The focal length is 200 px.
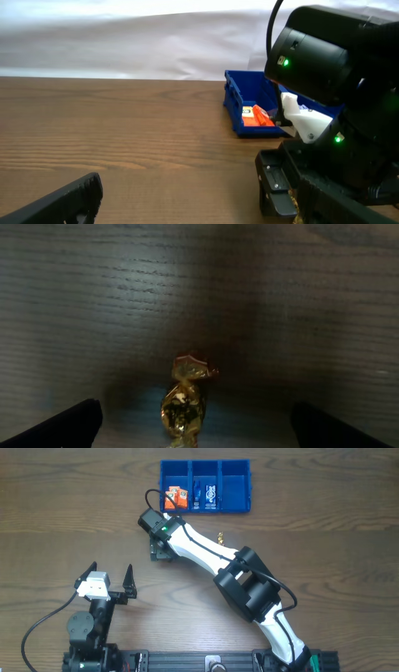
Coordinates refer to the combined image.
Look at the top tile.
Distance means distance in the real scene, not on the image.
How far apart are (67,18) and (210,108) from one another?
45.0 centimetres

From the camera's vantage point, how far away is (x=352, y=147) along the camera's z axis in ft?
0.53

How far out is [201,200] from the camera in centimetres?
28.0

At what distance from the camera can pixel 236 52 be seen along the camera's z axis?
580 mm

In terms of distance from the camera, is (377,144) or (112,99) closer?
(377,144)

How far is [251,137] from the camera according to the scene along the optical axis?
402mm

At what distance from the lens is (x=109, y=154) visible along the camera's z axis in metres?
0.34

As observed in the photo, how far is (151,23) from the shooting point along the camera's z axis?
21.27 inches

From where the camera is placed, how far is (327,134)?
18.7cm

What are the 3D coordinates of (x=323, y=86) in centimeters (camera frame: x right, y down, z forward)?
(9.6, -2.0, 15.0)

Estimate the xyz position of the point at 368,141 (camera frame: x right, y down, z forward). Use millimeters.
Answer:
(132, 22, 153)

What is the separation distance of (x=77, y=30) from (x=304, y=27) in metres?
0.59

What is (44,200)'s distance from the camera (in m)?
0.07

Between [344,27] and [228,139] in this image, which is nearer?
[344,27]

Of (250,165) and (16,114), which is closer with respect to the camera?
(250,165)

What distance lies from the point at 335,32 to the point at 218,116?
329 millimetres

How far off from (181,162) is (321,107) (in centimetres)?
31.2
